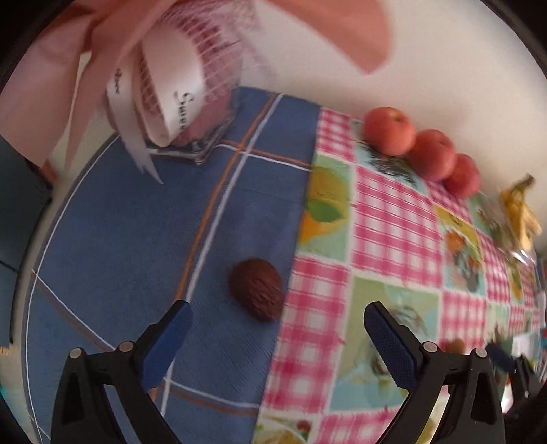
The picture puts the point at (168, 301) at a depth of fourteen centimetres.
The picture puts the blue cloth located at (120, 239) at a depth of fifteen centimetres.
The picture puts the point at (330, 376) at a depth of thirteen centimetres.
The picture puts the point at (316, 283) at a depth of sixteen centimetres.
The picture puts the dark brown scaly fruit located at (256, 289) at a depth of thirteen centimetres.
The picture puts the point at (436, 182) at a depth of twenty-five centimetres.
Between the point at (385, 202) and the point at (232, 324), the more distant from the lens is the point at (385, 202).
The distance between the lens and the point at (350, 94) is twenty-five centimetres.
